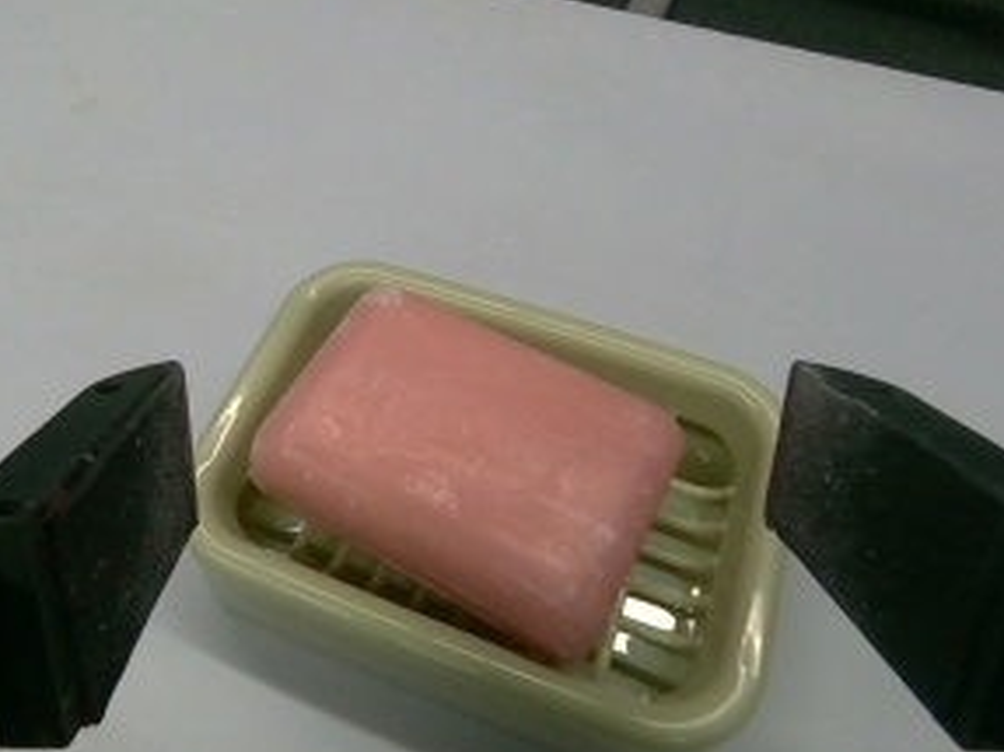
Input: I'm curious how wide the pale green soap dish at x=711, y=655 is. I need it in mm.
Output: 121
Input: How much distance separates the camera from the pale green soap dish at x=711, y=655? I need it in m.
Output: 0.144
